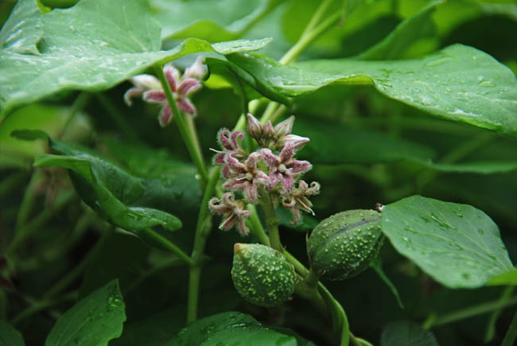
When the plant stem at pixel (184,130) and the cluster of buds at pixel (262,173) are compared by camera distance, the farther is the plant stem.
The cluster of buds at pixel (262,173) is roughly 4.4 cm across.
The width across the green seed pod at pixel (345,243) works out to 2.3 cm.
